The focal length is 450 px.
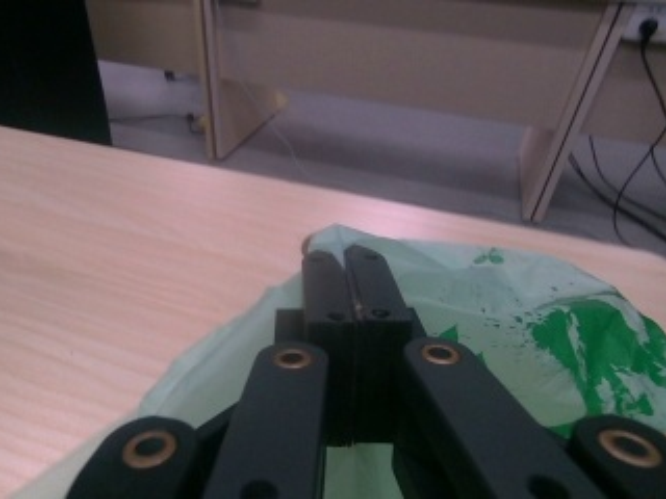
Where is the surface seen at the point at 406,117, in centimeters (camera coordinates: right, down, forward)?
(36.5, -66.3, 230.6)

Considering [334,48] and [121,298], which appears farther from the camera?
[334,48]

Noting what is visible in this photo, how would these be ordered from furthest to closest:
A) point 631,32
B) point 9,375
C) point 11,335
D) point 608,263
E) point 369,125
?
point 369,125 → point 631,32 → point 608,263 → point 11,335 → point 9,375

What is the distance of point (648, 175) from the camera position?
6.164ft

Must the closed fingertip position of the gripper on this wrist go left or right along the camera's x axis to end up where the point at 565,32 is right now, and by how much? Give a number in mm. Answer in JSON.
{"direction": "right", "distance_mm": 624}

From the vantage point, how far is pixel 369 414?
8.1 centimetres

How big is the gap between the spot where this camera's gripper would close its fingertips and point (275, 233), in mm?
245

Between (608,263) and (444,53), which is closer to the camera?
(608,263)

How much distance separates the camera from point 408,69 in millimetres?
1438

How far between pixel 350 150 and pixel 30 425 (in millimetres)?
1841

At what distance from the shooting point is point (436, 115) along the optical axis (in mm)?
2360

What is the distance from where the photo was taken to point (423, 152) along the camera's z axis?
1995 mm

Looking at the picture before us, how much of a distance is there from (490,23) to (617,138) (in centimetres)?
50.2

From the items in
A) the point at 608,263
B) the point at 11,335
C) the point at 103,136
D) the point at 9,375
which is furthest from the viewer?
the point at 103,136

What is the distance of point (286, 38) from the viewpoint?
147.6 cm

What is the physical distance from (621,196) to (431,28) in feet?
3.152

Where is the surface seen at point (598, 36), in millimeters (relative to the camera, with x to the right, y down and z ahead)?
(696, -563, 1245)

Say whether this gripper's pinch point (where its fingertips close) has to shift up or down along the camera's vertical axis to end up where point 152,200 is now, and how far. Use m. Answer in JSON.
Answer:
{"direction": "up", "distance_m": 0.049}

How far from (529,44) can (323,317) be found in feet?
4.828

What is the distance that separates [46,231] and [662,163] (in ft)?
7.222

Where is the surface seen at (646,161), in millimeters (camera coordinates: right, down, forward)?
(1267, -360, 1935)

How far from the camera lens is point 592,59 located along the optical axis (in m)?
1.278

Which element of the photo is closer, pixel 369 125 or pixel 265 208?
pixel 265 208

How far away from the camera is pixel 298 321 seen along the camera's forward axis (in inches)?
3.42

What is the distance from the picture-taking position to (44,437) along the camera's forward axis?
0.678 ft

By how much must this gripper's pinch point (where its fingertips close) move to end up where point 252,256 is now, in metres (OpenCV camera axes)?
(-0.059, -0.001, 0.215)

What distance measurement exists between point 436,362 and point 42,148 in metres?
0.499
